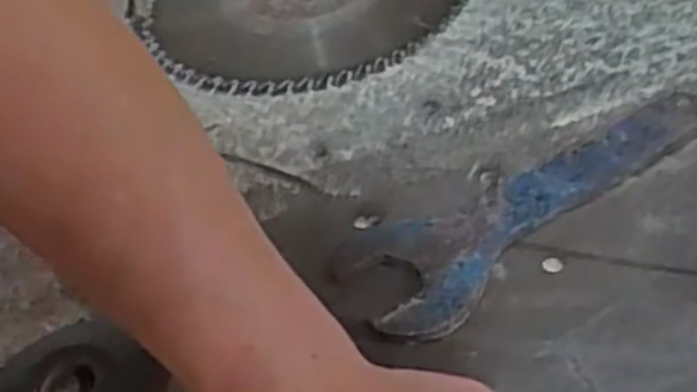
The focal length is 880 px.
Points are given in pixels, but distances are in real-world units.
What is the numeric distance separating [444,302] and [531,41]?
1.002ft

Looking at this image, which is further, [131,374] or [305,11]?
[305,11]

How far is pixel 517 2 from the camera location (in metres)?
0.77

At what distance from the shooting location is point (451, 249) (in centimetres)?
52.7

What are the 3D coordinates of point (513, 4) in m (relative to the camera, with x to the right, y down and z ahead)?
(0.142, -0.165, 0.764)

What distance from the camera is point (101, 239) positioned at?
0.28 meters

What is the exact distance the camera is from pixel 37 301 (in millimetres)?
541

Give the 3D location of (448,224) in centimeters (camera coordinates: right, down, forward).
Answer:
(6.2, 1.7, 54.7)

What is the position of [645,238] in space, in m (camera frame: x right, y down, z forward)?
(0.180, 0.026, 0.537)

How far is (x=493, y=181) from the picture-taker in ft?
1.93

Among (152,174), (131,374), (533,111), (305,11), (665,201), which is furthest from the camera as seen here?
(305,11)

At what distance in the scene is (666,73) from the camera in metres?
0.68

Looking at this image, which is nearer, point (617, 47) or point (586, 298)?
point (586, 298)

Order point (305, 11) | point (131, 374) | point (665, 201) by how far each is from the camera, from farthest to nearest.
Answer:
1. point (305, 11)
2. point (665, 201)
3. point (131, 374)

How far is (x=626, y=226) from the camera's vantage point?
1.786 ft

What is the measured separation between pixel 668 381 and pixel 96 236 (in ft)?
1.04

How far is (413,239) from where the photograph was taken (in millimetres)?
538

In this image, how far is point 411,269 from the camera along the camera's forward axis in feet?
1.71

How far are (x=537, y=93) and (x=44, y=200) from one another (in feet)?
1.51

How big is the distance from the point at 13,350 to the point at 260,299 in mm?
277

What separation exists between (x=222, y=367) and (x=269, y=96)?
1.371 ft

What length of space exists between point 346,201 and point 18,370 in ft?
0.75

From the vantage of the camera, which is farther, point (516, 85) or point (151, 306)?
point (516, 85)
